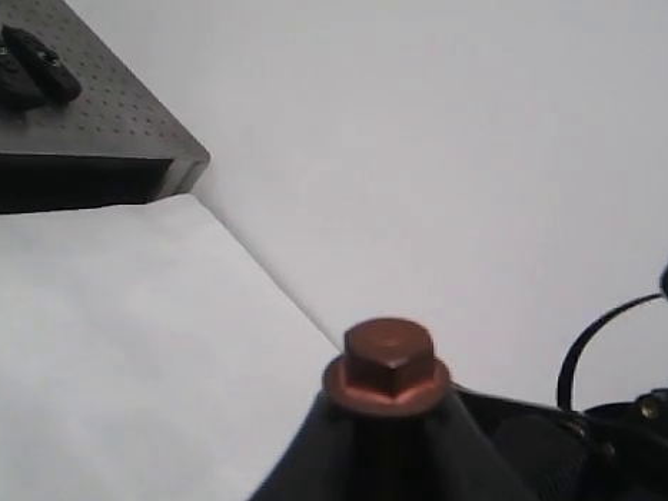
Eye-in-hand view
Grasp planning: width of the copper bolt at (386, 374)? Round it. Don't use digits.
Two centimetres.
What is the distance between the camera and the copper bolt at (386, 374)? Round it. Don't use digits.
Ten centimetres.
